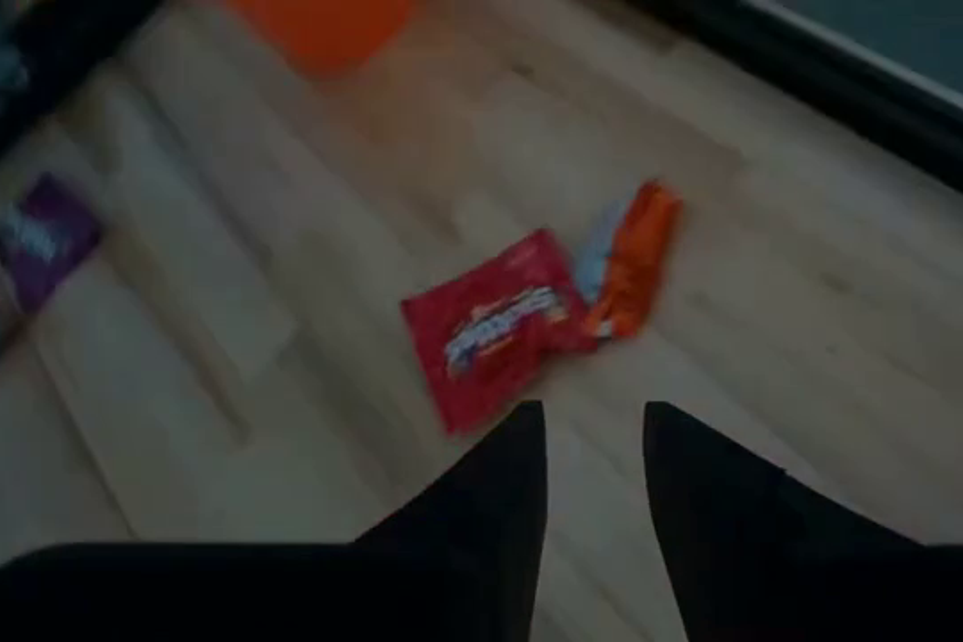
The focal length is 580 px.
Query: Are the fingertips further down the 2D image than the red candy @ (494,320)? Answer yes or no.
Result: yes
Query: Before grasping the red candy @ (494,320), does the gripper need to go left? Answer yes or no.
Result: yes
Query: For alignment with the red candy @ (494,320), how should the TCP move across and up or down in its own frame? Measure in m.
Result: 0.034 m left, then 0.038 m down
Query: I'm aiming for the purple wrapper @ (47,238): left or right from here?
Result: left
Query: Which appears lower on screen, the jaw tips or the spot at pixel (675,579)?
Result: the spot at pixel (675,579)
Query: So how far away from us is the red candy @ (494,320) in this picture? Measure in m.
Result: about 0.273 m
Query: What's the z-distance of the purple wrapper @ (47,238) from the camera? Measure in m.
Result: about 0.372 m
